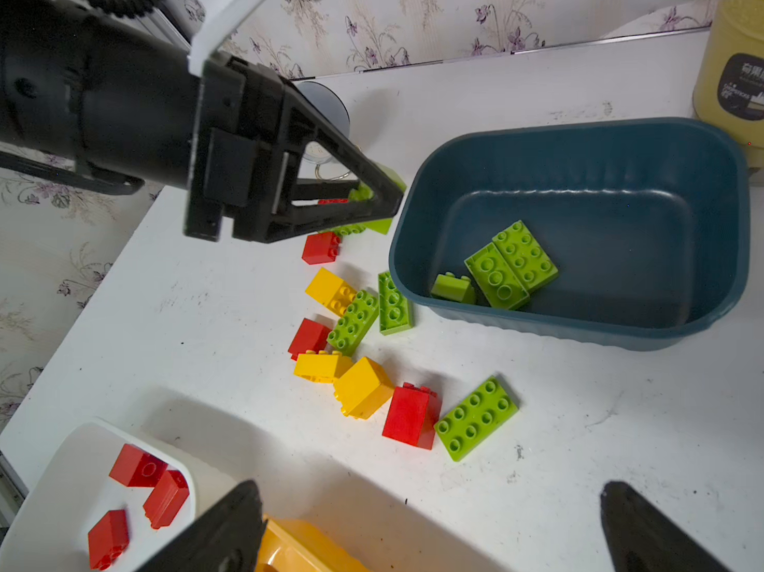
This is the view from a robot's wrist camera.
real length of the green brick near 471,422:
0.062 metres
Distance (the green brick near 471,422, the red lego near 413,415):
0.047 metres
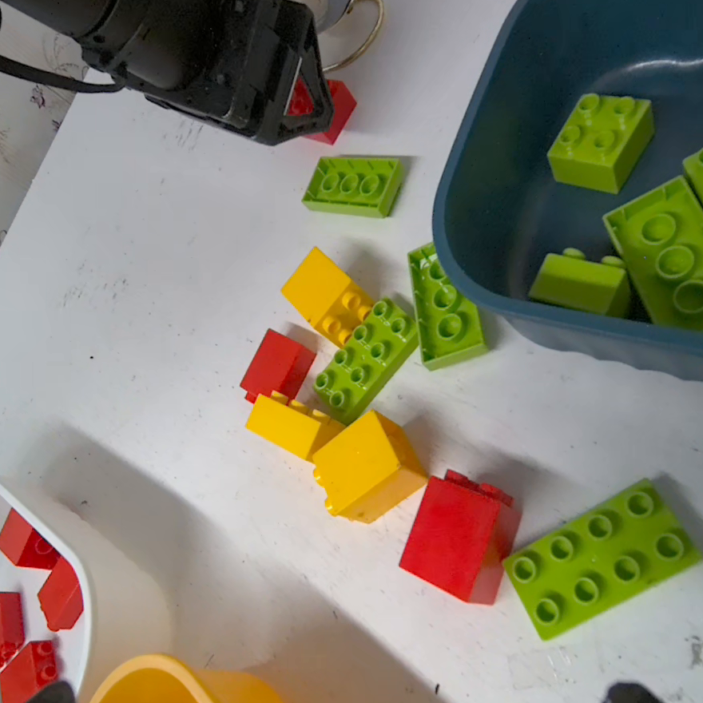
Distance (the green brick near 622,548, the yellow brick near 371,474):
0.101 metres
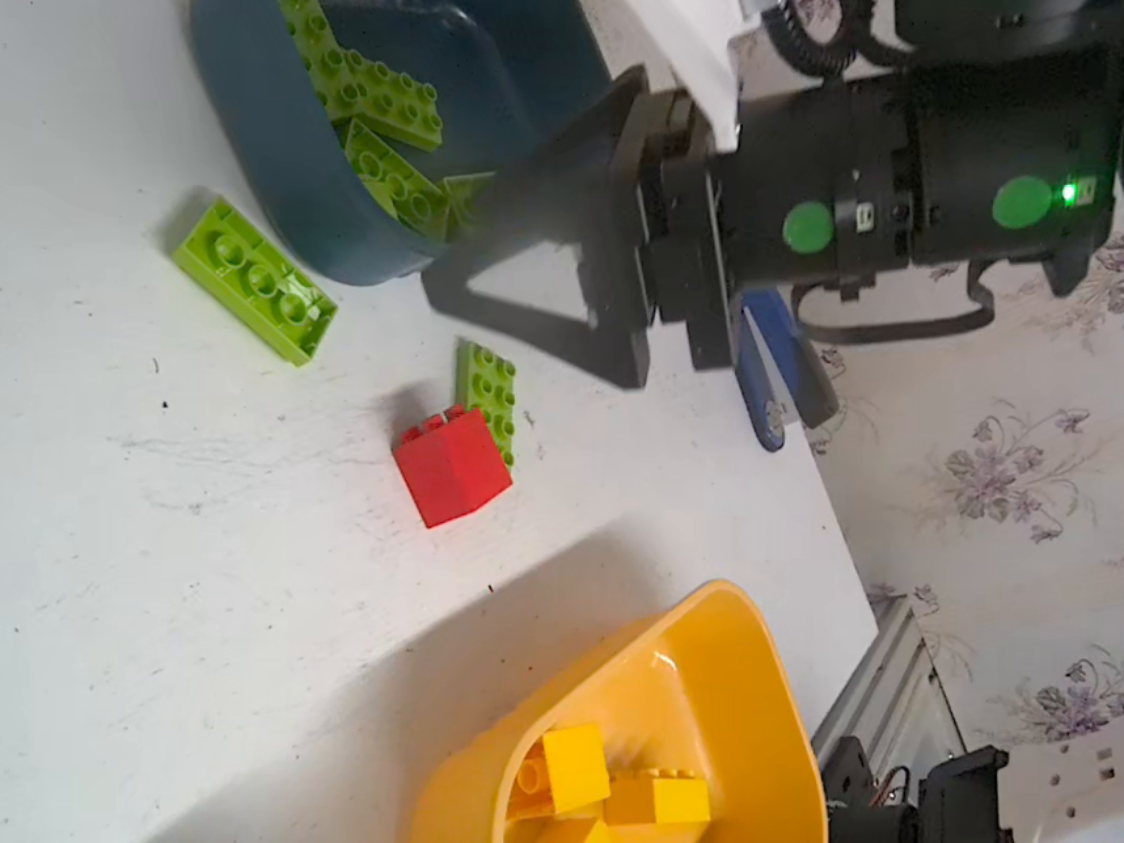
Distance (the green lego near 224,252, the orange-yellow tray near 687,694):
0.331 metres
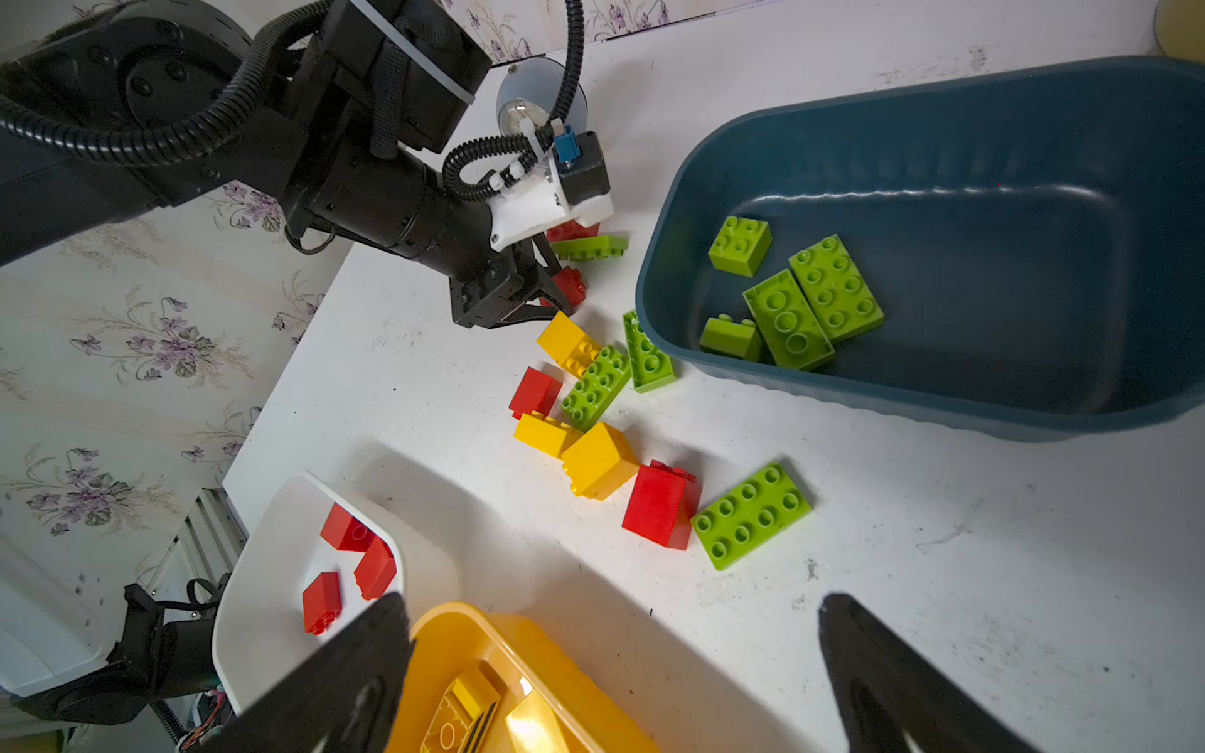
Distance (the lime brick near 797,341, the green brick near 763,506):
0.097 metres
